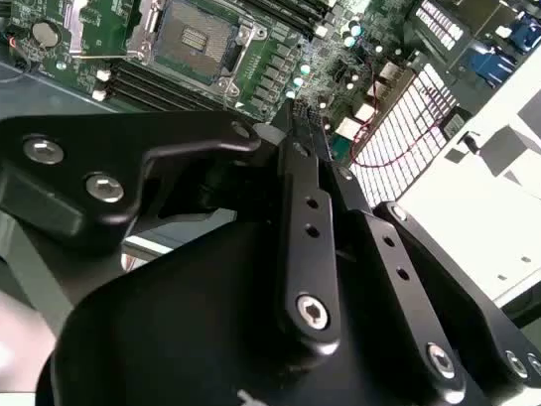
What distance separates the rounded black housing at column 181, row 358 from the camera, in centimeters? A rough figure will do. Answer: It's 6 cm away.
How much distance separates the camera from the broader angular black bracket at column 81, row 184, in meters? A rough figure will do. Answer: About 0.07 m.
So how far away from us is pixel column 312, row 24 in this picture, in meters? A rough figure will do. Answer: Somewhere near 0.30 m.
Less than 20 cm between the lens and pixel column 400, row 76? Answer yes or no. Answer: no
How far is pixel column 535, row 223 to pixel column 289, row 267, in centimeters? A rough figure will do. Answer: About 49 cm, straight-line.
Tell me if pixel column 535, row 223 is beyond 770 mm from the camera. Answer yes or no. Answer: no
